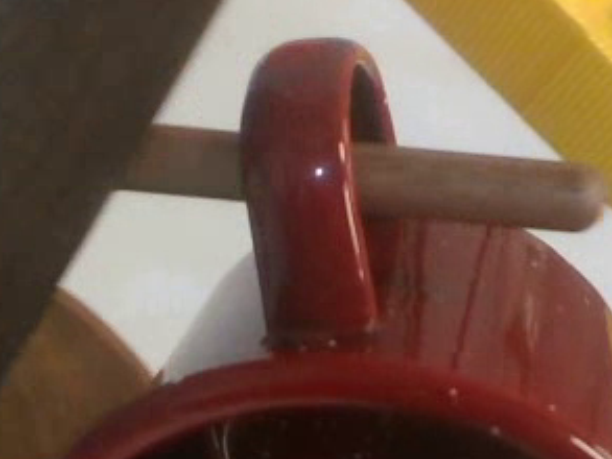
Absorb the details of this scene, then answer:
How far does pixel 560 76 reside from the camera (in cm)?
77.4

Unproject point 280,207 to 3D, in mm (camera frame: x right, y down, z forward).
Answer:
(-3, -2, 138)

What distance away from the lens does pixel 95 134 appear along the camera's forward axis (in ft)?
0.508

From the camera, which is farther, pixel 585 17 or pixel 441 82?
pixel 585 17

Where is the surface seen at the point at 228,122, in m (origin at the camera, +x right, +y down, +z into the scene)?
(-0.024, -0.034, 0.404)

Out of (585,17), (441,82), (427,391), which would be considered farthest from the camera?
(585,17)

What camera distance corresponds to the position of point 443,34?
31.68 inches

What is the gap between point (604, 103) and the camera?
30.12 inches

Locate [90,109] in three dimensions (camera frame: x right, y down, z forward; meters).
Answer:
(-0.025, -0.014, 0.152)

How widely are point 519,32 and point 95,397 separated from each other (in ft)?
1.768

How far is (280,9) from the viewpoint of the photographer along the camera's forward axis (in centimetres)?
45.5

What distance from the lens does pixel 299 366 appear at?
130mm

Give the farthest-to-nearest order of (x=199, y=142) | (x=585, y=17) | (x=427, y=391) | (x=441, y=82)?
1. (x=585, y=17)
2. (x=441, y=82)
3. (x=199, y=142)
4. (x=427, y=391)

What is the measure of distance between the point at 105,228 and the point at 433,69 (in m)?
0.173

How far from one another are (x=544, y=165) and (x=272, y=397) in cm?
5.6

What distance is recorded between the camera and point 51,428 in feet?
0.944

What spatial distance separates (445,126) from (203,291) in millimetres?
142

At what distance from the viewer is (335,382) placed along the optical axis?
0.129 meters

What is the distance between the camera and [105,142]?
0.511 ft

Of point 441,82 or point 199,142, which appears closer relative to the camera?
point 199,142

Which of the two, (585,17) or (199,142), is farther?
(585,17)

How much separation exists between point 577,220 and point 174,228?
216mm

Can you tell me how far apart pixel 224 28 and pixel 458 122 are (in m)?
0.093
